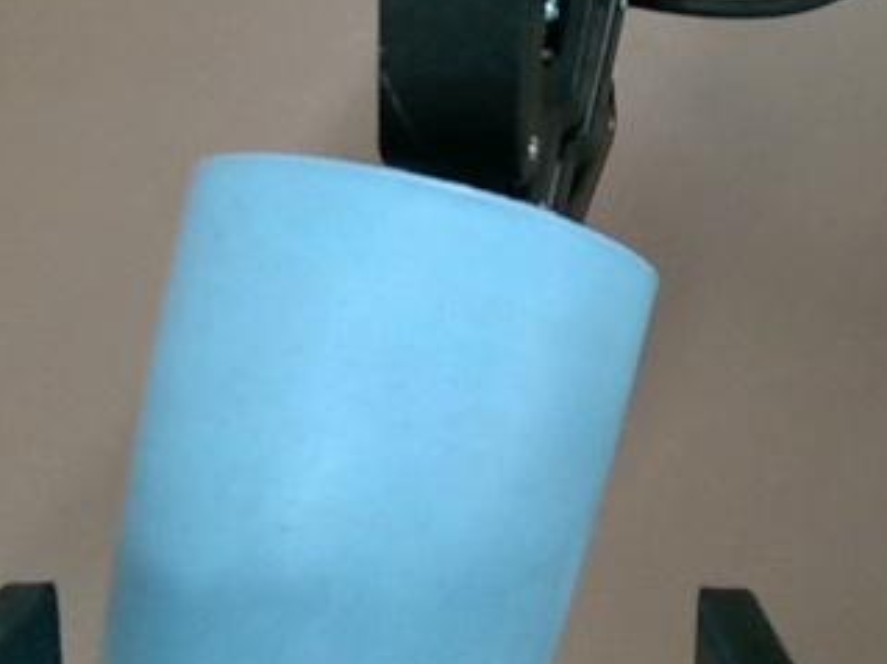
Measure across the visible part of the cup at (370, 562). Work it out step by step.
True span: about 7.0 cm
Opposite edges: (125, 505), (566, 608)
Span in pixels = sqrt((566 - 125)^2 + (608 - 505)^2) = 453 px
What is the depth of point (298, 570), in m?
0.150
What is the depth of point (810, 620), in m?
0.556
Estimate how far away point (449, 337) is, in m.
0.152
